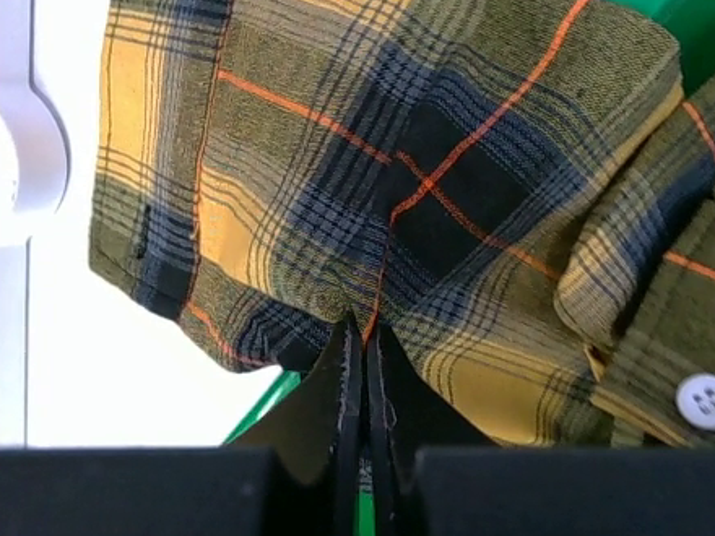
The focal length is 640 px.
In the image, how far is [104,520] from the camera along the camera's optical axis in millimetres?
33

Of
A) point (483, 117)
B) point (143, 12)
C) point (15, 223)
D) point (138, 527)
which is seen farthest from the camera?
point (15, 223)

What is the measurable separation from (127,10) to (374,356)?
0.427 ft

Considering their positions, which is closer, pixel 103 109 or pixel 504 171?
pixel 504 171

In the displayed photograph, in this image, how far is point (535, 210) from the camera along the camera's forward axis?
15.4 centimetres

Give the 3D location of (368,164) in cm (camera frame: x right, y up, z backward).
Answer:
(0.3, 2.6, -15.8)

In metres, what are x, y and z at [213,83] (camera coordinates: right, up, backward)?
(-0.039, 0.050, -0.172)

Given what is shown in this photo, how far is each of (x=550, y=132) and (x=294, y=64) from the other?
0.215 ft

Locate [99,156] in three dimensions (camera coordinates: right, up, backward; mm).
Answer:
(-80, 35, -197)

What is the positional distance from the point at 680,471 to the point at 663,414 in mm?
130

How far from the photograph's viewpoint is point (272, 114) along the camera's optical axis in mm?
164

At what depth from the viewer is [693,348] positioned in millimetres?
150

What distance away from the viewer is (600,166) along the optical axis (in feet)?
0.49

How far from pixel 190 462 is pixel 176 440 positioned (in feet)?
0.72

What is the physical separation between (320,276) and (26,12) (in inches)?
5.61

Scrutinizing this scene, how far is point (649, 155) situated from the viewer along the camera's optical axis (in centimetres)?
15.4

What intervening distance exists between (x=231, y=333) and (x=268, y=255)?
3.0 centimetres

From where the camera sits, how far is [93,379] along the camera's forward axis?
23.8cm

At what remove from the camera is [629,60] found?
0.14m

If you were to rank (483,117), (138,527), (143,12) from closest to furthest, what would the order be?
1. (138,527)
2. (483,117)
3. (143,12)

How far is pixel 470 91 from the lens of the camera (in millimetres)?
150

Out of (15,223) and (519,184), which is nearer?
(519,184)

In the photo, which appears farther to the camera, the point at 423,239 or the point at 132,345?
the point at 132,345
